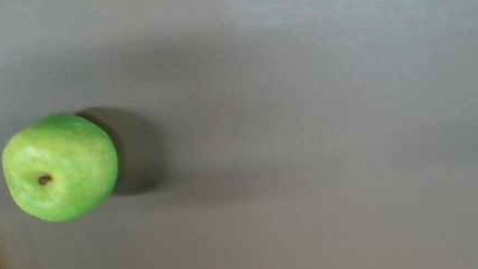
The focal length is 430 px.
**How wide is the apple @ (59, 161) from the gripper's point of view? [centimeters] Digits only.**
8.2

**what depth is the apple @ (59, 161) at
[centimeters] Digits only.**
30.0

